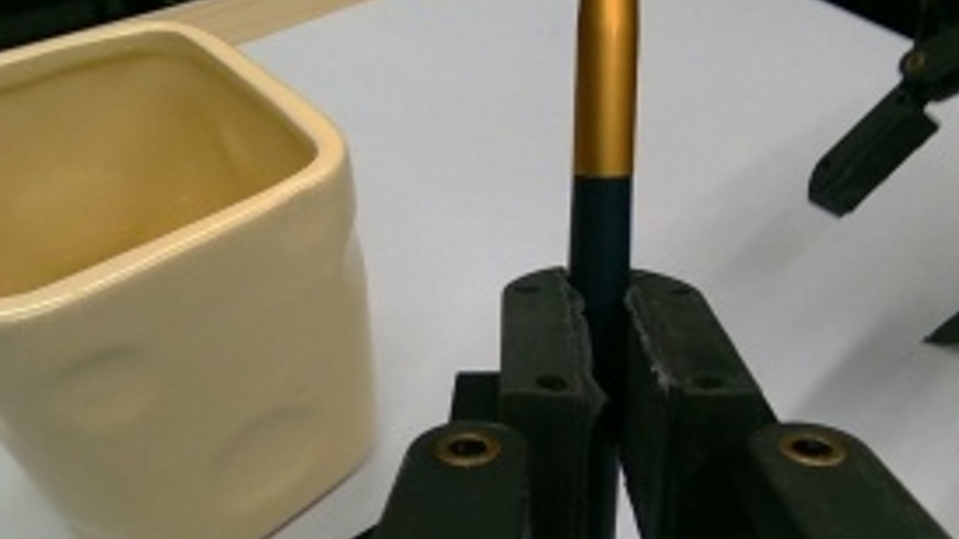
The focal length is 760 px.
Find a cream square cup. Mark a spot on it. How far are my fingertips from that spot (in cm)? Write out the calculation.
Where the fingertips would meet: pixel (610, 386), depth ≈ 11.4 cm
Cream square cup: pixel (89, 187), depth ≈ 19.5 cm
Ahead = object depth − fingertip depth = 19.5 − 11.4 = 8.1 cm
Right of the fingertips ≈ -12.8 cm
Down from the fingertips ≈ -4.6 cm
Straight-line distance = √(ahead² + right² + down²) = √(8.1² + (-12.8)² + (-4.6)²) = 15.8 cm
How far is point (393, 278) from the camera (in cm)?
29.2
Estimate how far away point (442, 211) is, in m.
0.32
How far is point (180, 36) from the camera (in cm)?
18.1
